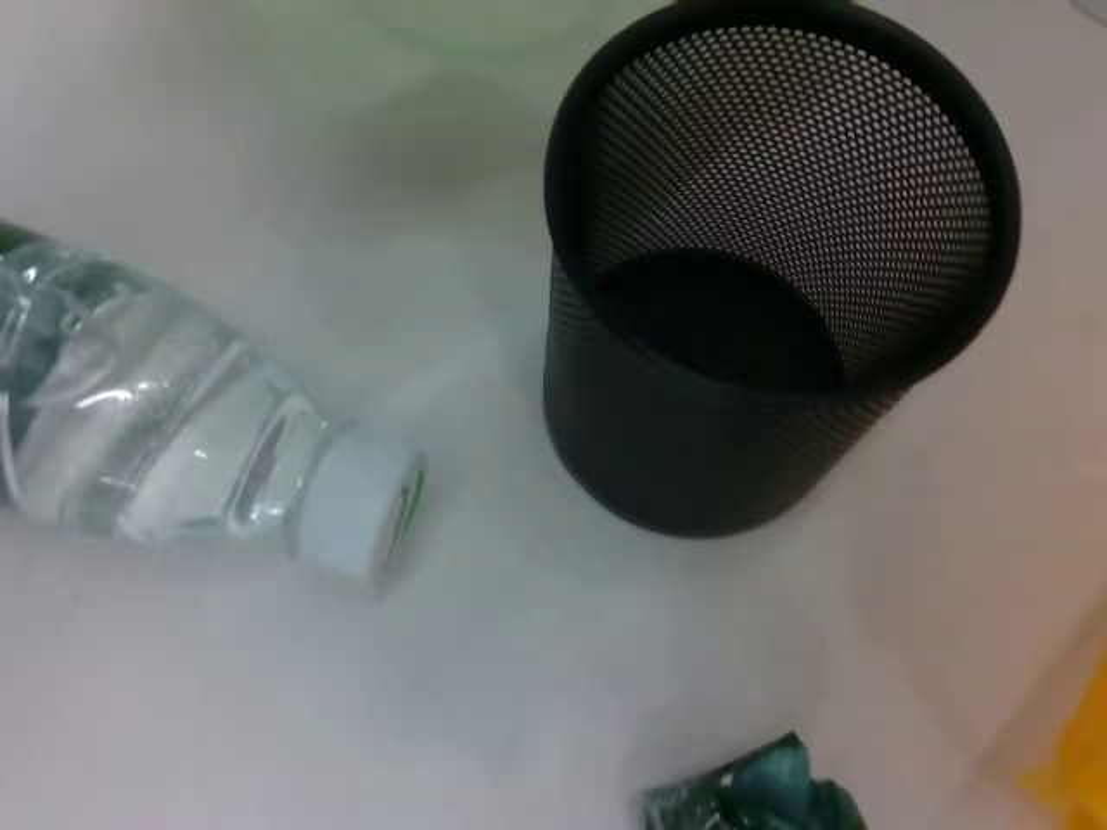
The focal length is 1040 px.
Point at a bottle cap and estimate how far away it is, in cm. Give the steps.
Position in the image: (364, 491)
Edges: (334, 572), (383, 437)
Size in pixels = √((383 - 334)² + (572 - 437)²) = 144 px
Actual size ≈ 3.2 cm
Depth = focal length · actual size / size in pixels = 1040 · 3.2 / 144 = 23.1 cm
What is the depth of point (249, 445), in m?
0.229
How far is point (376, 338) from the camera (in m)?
0.282
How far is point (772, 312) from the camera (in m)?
0.285
